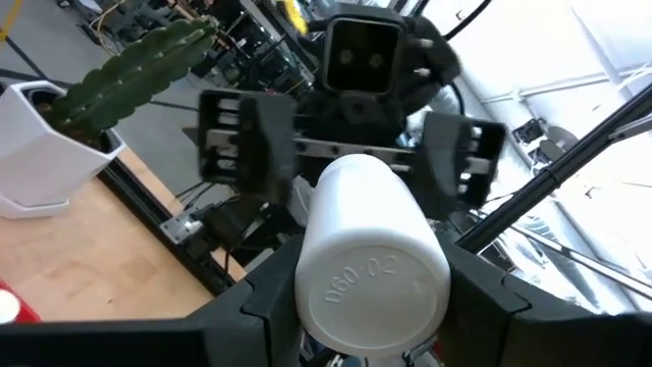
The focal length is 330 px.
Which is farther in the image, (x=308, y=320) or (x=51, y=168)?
(x=51, y=168)

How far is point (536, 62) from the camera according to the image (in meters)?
3.29

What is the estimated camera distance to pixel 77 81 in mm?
2762

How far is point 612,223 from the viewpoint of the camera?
3.59 m

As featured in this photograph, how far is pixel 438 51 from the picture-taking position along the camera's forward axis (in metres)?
0.25

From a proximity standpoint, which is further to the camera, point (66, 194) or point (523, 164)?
point (523, 164)

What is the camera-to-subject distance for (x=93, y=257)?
19.43 inches

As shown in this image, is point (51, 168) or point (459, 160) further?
point (51, 168)

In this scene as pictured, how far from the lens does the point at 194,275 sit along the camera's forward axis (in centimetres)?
66.9

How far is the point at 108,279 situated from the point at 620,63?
355.8cm

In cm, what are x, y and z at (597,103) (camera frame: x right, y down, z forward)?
(242.5, -75.1, 294.3)

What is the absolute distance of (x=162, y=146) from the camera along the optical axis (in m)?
3.24

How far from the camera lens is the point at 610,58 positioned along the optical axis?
2.63 meters

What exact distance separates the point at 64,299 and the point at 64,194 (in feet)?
0.48

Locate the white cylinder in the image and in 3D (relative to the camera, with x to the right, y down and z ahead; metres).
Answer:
(372, 259), at (0.010, 0.017, 0.078)

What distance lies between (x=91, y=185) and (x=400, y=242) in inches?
27.32

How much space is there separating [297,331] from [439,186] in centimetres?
8.7

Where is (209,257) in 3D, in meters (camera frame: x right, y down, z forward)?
(-0.257, 0.152, 0.708)
